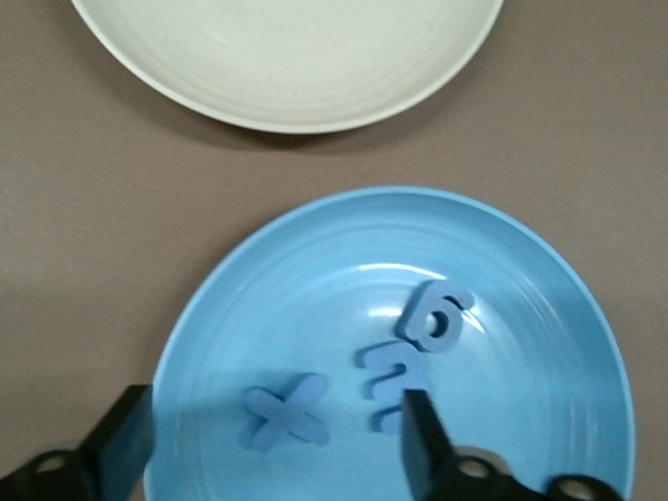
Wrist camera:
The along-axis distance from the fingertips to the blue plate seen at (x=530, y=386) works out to 61mm.
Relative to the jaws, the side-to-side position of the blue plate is 109mm to the right.
